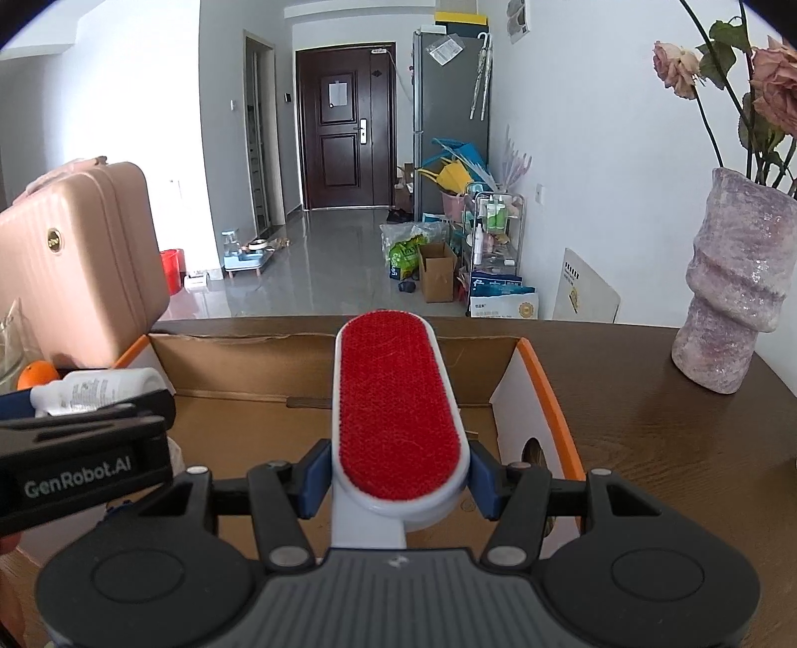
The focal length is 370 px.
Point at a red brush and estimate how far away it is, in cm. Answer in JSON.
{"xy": [399, 451], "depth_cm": 12.3}
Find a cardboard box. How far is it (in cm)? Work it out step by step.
Pixel: (438, 261)
Edges: (419, 273), (454, 272)
Apparent size = √((454 − 419)² + (273 − 272)²) = 35 px
Actual size ≈ 19.6 cm
Distance = focal length × actual size ÷ apparent size = 370 × 19.6 ÷ 35 = 207.2 cm
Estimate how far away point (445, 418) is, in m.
0.134
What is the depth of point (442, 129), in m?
2.349
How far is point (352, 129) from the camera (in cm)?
374.6
